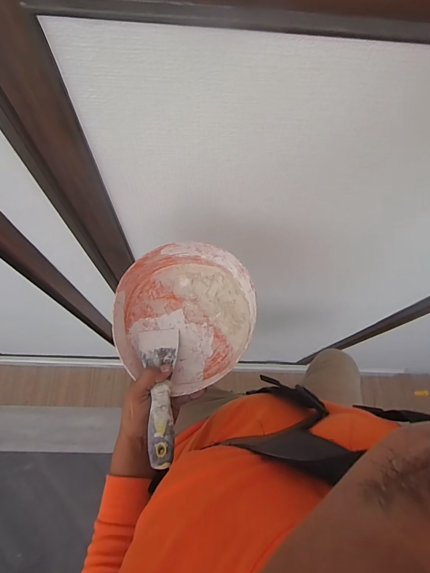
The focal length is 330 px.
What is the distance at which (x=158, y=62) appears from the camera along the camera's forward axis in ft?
1.065

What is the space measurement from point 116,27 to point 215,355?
410 mm

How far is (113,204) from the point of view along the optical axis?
0.541 metres

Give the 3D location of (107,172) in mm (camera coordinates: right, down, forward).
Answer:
(-155, -164, 472)

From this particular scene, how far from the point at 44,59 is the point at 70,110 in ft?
0.189

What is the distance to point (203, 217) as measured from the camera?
0.592 m

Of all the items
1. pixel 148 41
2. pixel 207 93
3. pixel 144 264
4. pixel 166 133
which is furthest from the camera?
pixel 144 264

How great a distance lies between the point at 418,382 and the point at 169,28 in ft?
8.737

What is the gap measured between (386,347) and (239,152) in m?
2.377

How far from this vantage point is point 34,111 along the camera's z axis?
1.280 ft

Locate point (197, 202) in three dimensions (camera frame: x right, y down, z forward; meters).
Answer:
(-0.029, -0.139, 0.543)

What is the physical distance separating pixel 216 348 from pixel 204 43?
0.382 meters

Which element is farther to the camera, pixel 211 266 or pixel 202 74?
pixel 211 266

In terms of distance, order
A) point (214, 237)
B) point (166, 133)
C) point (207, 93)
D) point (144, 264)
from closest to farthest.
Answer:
1. point (207, 93)
2. point (166, 133)
3. point (144, 264)
4. point (214, 237)

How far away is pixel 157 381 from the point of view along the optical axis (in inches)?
17.34

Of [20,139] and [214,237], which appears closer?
[20,139]

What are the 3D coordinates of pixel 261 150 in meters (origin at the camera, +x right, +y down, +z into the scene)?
(0.062, -0.179, 0.433)

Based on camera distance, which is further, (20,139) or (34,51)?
(20,139)

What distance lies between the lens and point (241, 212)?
0.562 meters

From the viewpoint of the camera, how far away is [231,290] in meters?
0.524

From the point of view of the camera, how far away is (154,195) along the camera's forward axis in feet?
1.719

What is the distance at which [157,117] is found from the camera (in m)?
0.388

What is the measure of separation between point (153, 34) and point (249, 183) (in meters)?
0.234
